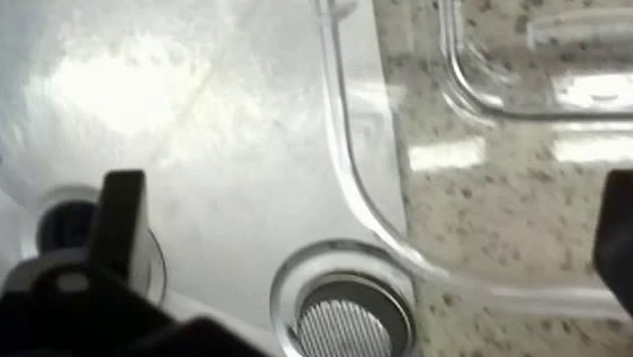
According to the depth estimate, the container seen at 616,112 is 0.275 meters from the camera.
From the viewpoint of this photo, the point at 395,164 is 0.304 meters away.
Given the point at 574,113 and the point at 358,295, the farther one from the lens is the point at 358,295.
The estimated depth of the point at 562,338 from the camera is 0.315 meters.
